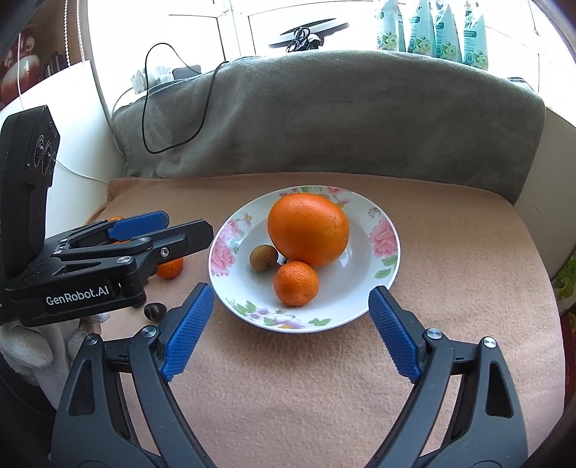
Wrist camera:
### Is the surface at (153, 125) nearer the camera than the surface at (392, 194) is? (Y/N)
N

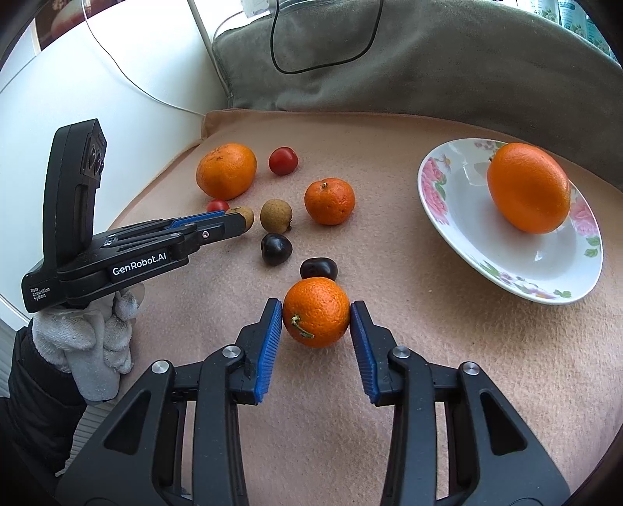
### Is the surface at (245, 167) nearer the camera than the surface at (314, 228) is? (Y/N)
N

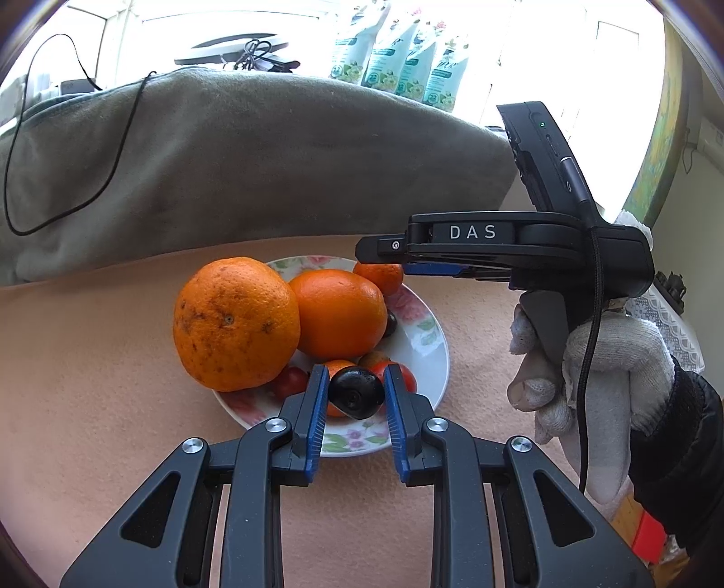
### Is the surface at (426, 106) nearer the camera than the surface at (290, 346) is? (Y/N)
N

